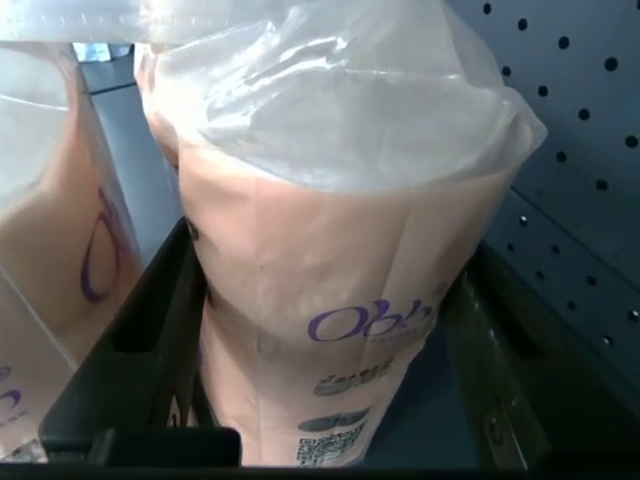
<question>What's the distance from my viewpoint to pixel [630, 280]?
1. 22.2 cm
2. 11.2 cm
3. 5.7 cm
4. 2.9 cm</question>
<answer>1</answer>
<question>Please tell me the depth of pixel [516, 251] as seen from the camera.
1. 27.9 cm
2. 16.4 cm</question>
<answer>1</answer>
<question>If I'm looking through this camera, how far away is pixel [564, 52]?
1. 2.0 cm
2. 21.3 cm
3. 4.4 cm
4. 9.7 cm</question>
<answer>2</answer>
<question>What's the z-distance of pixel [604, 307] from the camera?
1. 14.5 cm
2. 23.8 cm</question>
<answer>2</answer>
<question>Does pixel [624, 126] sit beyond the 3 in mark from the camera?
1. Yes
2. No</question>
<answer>1</answer>
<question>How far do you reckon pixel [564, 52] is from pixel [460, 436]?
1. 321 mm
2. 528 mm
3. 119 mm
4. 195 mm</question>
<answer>4</answer>
